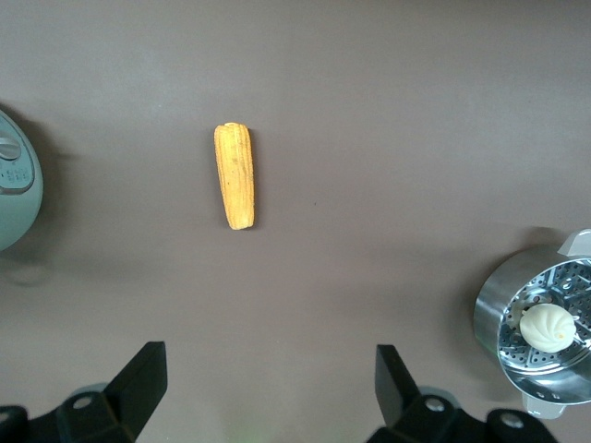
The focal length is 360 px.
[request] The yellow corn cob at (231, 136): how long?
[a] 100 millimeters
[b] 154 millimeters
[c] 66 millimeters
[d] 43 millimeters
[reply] [b]
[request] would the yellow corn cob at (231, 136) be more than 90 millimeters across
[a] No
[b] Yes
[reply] [a]
